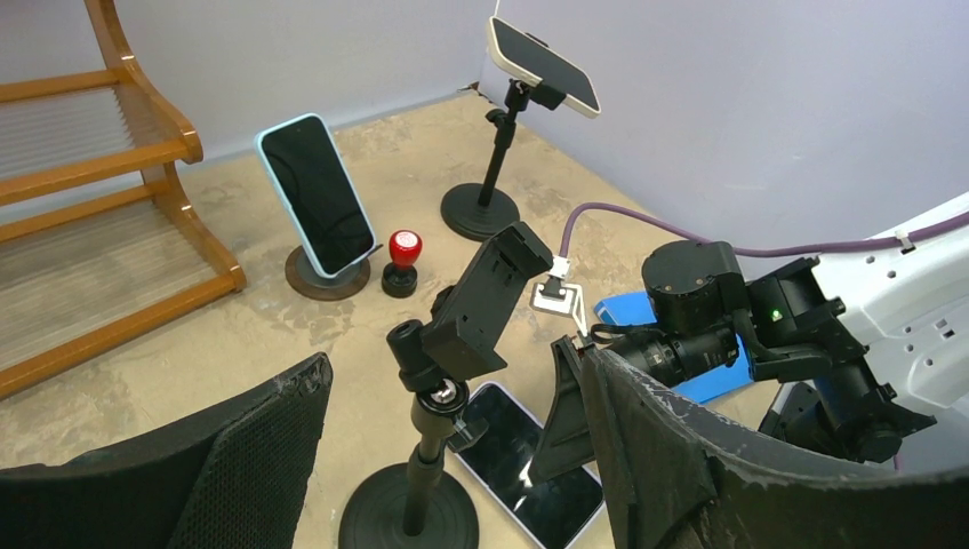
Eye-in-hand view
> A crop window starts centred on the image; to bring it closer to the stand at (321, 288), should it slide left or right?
left
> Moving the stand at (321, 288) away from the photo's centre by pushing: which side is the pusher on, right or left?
right
